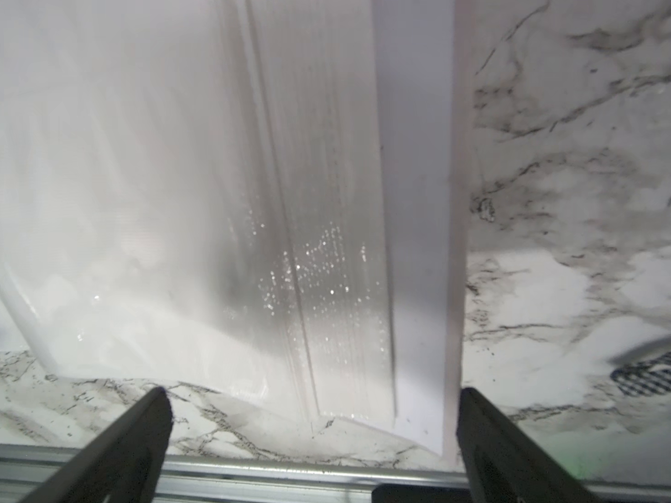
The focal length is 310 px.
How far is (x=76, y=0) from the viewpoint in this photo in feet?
0.268

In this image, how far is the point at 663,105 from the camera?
0.109 metres

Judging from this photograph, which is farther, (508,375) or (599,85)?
(508,375)

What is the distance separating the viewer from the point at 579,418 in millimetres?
169

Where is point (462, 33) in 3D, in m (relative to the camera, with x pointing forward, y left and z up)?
(0.103, -0.043, 0.069)

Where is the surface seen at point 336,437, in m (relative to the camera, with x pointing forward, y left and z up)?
(0.195, 0.000, -0.106)

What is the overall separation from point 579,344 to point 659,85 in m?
0.101

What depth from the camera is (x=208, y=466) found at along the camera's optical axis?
22.1 centimetres

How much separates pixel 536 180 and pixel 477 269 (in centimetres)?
4.0

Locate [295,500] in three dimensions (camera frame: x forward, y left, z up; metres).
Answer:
(0.225, 0.029, -0.164)

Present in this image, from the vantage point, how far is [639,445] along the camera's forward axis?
0.569 feet

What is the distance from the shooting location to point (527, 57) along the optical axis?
10.6cm

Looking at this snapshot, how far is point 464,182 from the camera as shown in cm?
12.3

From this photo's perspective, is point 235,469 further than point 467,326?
Yes

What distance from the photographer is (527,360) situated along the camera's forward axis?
158 mm

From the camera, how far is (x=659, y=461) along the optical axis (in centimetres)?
17.7

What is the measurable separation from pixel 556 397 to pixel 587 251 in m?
0.076

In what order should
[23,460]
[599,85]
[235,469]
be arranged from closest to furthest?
[599,85]
[235,469]
[23,460]

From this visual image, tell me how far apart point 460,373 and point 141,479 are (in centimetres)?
13.5

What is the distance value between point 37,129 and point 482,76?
0.502ft

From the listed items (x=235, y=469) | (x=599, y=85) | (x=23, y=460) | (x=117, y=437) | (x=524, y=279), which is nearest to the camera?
(x=117, y=437)

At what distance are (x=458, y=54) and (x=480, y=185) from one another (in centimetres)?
4.6
